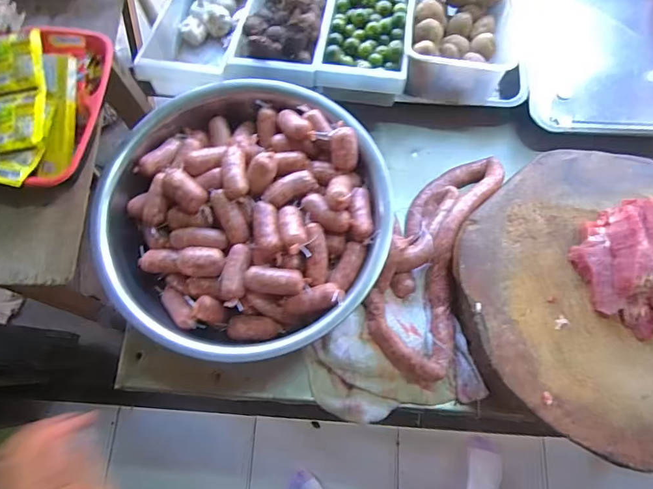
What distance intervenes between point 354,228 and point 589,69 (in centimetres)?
55.9

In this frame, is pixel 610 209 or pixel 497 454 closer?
pixel 610 209

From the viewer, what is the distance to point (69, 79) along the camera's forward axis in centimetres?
50.2

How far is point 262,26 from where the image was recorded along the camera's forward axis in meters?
0.651

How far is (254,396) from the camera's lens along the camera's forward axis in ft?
1.932

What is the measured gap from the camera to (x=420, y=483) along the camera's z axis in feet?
3.766

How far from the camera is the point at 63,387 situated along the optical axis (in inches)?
51.00

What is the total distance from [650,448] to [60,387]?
56.79 inches

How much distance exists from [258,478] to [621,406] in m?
0.932

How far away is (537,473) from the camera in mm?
1178

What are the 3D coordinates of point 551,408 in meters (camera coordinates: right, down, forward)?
(0.258, 0.188, 0.496)

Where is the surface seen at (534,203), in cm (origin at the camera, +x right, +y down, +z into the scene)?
(27.7, -5.4, 57.6)

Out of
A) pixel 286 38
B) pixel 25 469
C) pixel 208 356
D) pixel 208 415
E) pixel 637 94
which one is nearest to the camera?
pixel 25 469

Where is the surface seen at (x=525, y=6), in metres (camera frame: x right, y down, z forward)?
(0.364, -0.438, 0.795)

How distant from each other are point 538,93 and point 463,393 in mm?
521

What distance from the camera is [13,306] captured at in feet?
4.331

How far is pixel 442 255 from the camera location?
59.0 centimetres

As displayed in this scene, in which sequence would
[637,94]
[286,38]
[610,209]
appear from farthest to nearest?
1. [637,94]
2. [286,38]
3. [610,209]

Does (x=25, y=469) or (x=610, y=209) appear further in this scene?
(x=610, y=209)

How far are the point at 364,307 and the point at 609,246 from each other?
313 mm

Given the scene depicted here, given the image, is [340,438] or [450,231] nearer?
[450,231]

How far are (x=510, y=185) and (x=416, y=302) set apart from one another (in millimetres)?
205

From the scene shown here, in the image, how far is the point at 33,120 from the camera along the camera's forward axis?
484 millimetres
